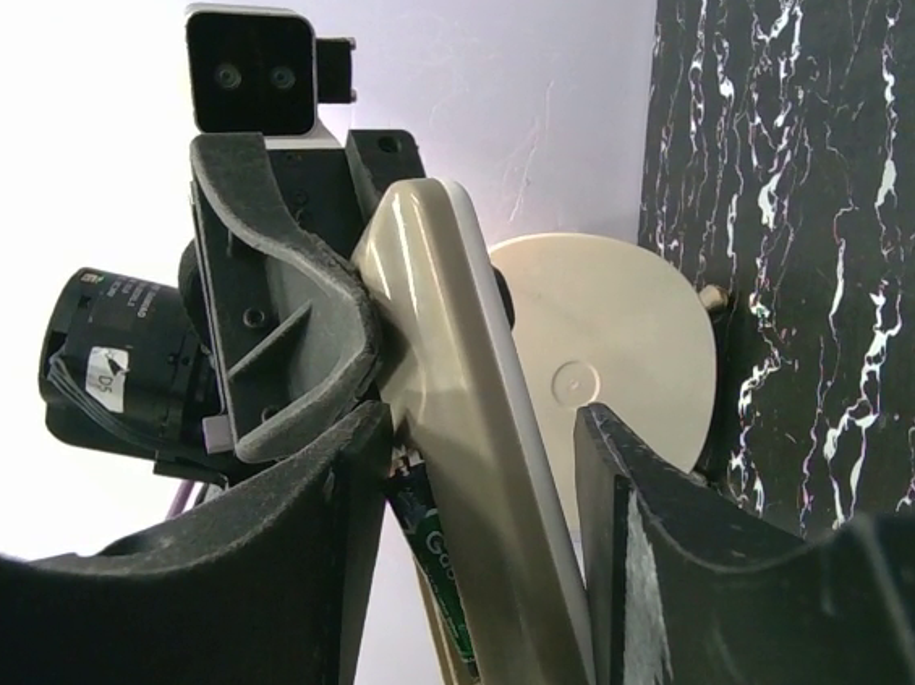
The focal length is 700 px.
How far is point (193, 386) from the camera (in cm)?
27.5
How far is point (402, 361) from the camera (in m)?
0.142
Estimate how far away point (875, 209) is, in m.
0.420
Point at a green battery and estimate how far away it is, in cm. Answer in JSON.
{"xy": [408, 485], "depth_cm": 13.7}
